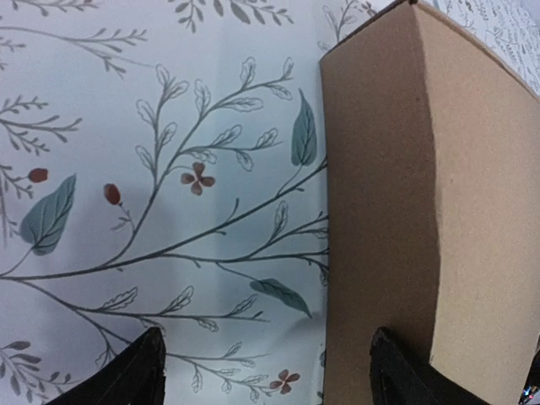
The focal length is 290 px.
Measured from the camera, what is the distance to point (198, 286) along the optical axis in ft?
0.35

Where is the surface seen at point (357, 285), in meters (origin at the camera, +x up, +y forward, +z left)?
(-0.036, 0.110, -0.037)

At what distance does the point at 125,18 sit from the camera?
0.309 feet

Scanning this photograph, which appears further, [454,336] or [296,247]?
[296,247]

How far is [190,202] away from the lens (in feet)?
0.35

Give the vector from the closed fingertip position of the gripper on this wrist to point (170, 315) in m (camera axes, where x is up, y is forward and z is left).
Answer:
(0.007, 0.009, 0.038)

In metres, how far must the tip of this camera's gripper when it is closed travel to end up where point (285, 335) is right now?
0.03

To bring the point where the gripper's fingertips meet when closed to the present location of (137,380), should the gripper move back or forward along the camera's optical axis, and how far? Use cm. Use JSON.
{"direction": "back", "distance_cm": 2.4}

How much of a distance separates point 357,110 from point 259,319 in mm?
95

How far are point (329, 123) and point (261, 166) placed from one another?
38mm

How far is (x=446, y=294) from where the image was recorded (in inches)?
3.02

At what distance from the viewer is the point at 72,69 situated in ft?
0.28

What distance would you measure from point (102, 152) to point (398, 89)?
108 mm

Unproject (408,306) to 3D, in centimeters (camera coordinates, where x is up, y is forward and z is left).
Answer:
(-3.7, 8.5, -4.8)

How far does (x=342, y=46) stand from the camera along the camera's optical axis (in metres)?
0.11

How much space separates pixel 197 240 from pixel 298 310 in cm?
5.6

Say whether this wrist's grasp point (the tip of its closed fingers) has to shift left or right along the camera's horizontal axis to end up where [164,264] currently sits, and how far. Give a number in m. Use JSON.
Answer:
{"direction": "left", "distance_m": 0.039}

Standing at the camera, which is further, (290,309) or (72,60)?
(290,309)

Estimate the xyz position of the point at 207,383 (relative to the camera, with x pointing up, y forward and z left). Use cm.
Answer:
(-8.1, 10.6, 2.6)

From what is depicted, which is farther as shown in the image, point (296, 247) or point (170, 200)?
point (296, 247)

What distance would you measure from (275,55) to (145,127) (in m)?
0.07

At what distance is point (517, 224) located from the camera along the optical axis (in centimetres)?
10.0

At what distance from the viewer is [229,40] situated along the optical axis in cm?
11.2

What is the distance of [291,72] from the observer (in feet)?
0.41

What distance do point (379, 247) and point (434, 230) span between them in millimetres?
25
